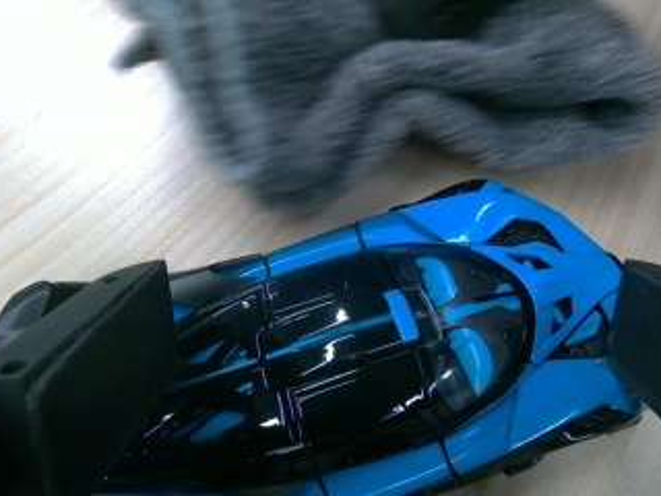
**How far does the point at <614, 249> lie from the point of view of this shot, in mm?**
133 mm

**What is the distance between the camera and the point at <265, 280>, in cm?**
10.9 cm

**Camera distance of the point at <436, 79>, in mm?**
127 mm

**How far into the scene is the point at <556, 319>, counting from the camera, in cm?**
10.2 cm

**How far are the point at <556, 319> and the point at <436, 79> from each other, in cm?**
7.3 cm

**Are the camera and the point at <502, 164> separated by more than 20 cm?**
no

